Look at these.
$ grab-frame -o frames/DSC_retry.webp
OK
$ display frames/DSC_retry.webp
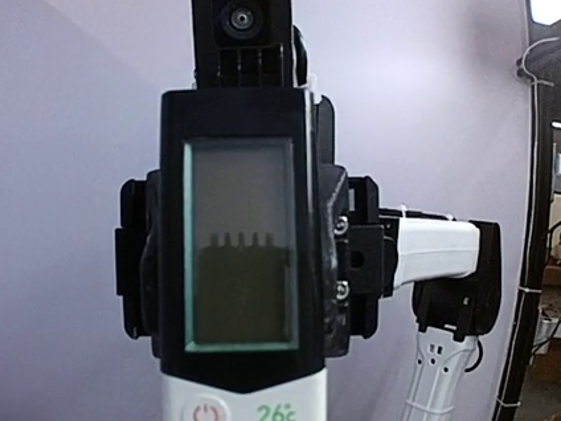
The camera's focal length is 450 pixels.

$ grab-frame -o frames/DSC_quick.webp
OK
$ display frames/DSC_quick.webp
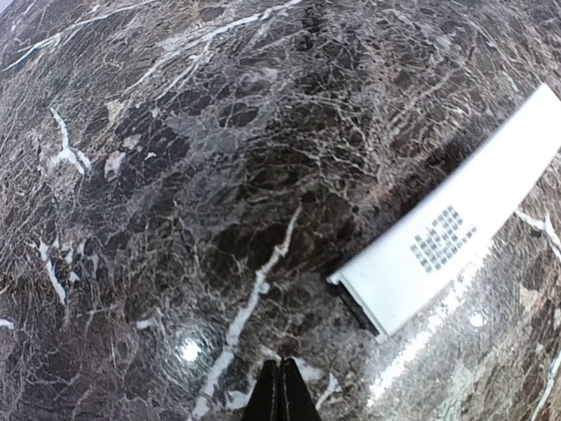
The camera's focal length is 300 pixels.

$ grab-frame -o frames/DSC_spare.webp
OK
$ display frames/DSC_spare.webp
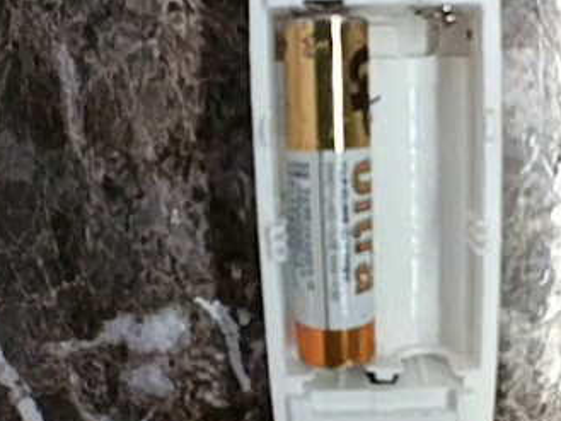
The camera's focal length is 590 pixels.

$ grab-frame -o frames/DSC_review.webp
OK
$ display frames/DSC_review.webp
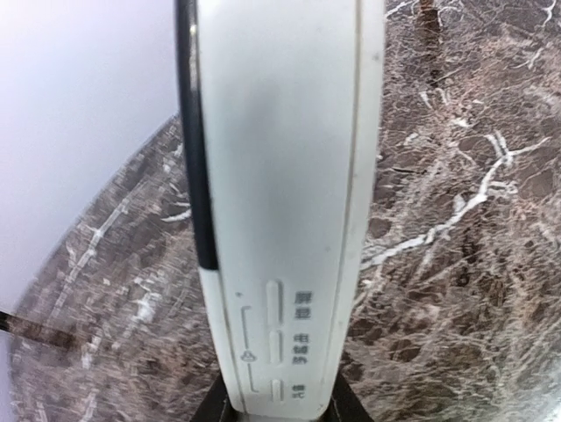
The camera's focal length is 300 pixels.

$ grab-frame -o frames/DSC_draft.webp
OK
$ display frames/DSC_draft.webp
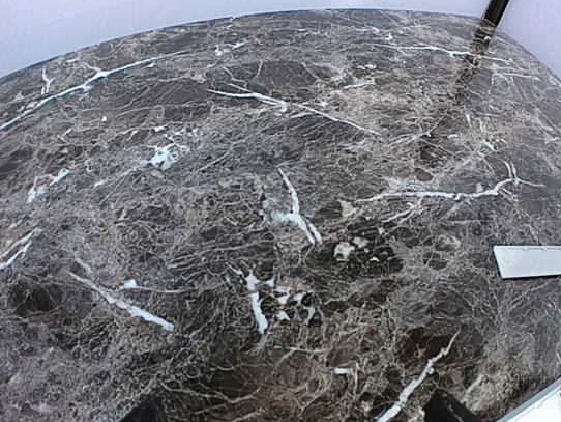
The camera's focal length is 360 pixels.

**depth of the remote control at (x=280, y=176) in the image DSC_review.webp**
36 millimeters.

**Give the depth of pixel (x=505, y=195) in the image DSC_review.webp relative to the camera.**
164 millimeters.

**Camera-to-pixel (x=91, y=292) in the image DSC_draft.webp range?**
204 millimeters.

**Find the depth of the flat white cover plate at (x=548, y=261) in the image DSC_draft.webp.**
248 millimeters.

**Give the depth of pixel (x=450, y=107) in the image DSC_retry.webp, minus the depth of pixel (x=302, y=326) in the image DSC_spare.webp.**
620 millimeters.

